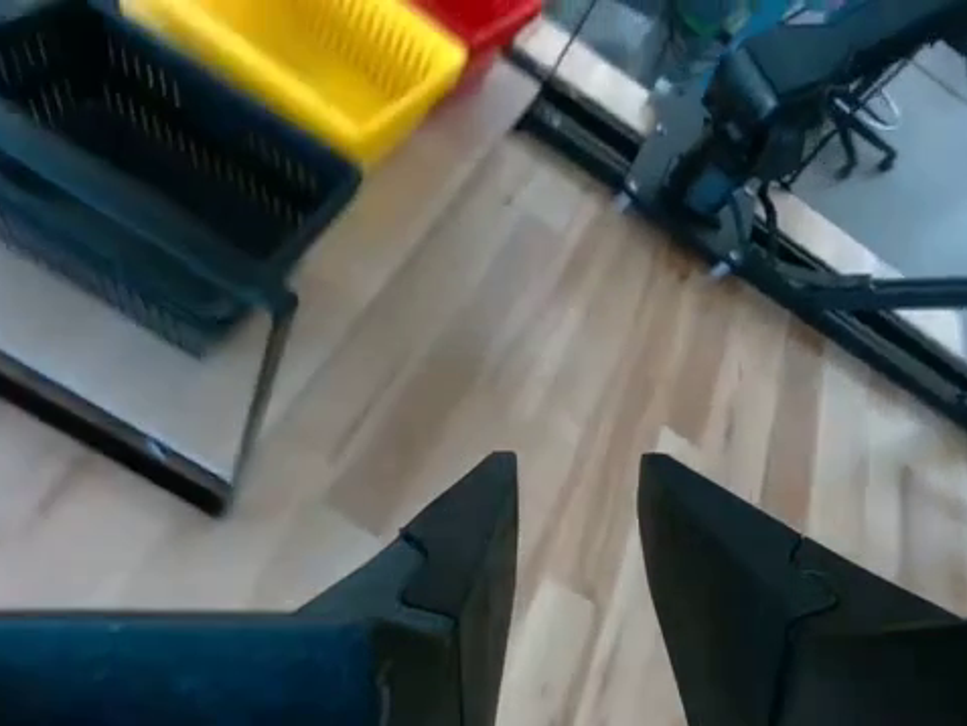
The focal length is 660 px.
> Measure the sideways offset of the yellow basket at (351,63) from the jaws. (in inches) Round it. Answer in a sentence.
The TCP must translate sideways to align with the yellow basket at (351,63), by 5 inches to the left.
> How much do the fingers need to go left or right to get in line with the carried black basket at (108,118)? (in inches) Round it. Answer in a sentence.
With respect to the gripper tips, the lateral displacement of the carried black basket at (108,118) is 9 inches to the left.
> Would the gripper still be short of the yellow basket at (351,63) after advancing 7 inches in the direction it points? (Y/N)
Y
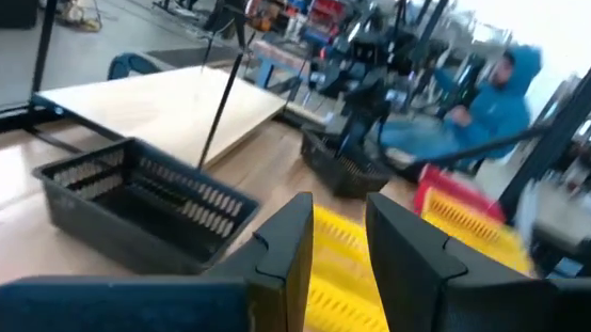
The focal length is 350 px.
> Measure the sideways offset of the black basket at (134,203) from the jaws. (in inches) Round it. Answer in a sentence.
The TCP must translate sideways to align with the black basket at (134,203), by 8 inches to the left.
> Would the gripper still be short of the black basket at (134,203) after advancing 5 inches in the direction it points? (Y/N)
Y
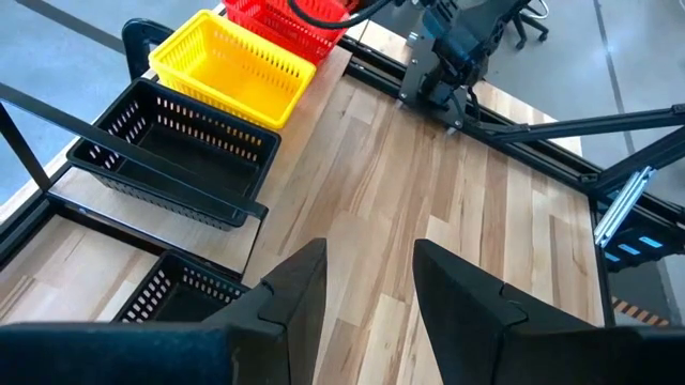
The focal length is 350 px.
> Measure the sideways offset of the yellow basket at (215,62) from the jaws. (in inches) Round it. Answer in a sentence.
The TCP must translate sideways to align with the yellow basket at (215,62), by 7 inches to the left.
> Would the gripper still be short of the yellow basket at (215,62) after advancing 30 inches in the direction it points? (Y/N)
N
